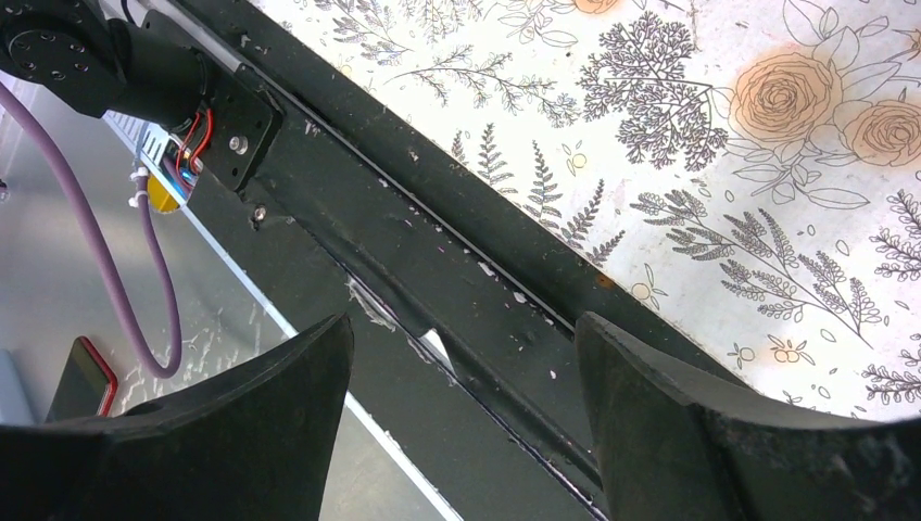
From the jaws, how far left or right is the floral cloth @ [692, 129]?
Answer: For the floral cloth @ [692, 129]: 10.7 centimeters to the right.
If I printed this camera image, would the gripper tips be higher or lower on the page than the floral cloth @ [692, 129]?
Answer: The gripper tips are lower in the camera image.
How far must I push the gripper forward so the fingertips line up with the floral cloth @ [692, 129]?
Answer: Looks like 10.7 centimeters.
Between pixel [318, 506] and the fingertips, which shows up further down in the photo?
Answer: In the photo, pixel [318, 506] appears further down.
